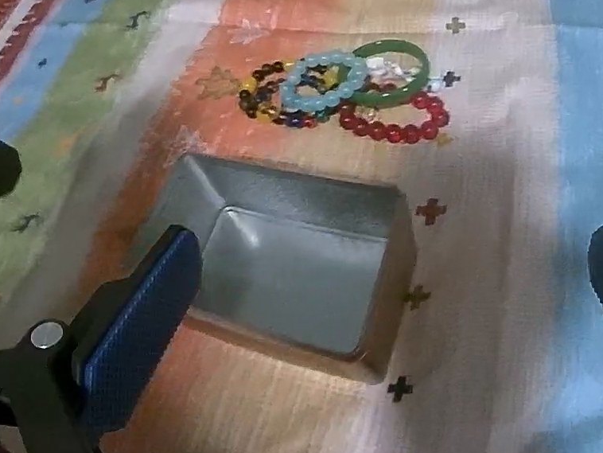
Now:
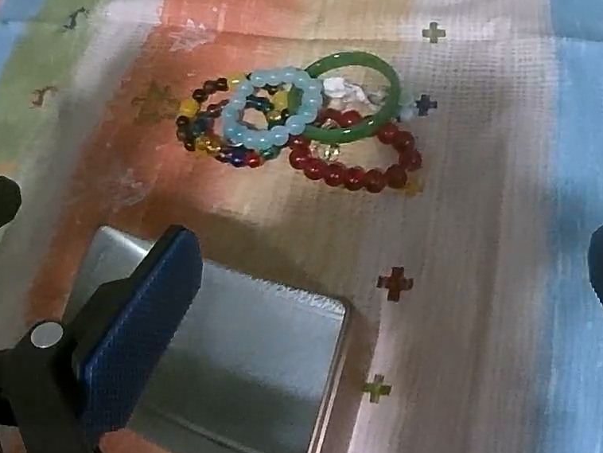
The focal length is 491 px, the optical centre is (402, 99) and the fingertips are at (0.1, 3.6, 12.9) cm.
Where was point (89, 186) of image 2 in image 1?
[157, 147]
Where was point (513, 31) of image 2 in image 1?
[520, 22]
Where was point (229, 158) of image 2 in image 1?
[287, 120]
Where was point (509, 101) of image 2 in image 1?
[519, 74]
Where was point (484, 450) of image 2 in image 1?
[514, 347]
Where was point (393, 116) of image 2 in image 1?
[424, 87]
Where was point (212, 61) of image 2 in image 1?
[267, 51]
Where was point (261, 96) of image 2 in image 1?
[312, 75]
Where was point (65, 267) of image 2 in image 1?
[134, 211]
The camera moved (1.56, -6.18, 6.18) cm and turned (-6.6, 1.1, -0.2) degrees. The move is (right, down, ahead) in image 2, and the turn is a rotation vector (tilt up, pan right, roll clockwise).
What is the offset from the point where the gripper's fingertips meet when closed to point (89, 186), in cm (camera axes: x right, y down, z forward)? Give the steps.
In image 1: (157, 147)
Lens distortion: too large to triangulate
Depth by eye ≈ 28.2 cm
Right of the camera ≈ -21.4 cm
Down from the camera ≈ 6.0 cm
From the fingertips = (right, down, depth) − fingertips = (-21.4, 6.0, 28.2) − (0.1, 3.6, 12.9) = (-21.5, 2.4, 15.3) cm
Between the fingers? no
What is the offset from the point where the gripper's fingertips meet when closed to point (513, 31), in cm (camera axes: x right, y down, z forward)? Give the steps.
In image 1: (520, 22)
Lens distortion: small
Corrected for the turn = (520, 22) rotated by (6.6, -1.1, 0.2) degrees = (513, -36)
Disparity in y = -36 − 31 = -67 px
Pixels from centre = -36 − 99 = -135 px
Depth = (focal length × move down − pixels from centre × move ahead) / disparity = (491 × (-6.18) − (-135) × 6.18) / (-67) = (-3034.38 − (-834.3)) / (-67) = -2200.08 / (-67) = 32.8 cm
Right of the camera ≈ 7.6 cm
Down from the camera ≈ -4.6 cm
From the fingertips = (right, down, depth) − fingertips = (7.6, -4.6, 32.8) − (0.1, 3.6, 12.9) = (7.5, -8.2, 19.9) cm
Between the fingers? no
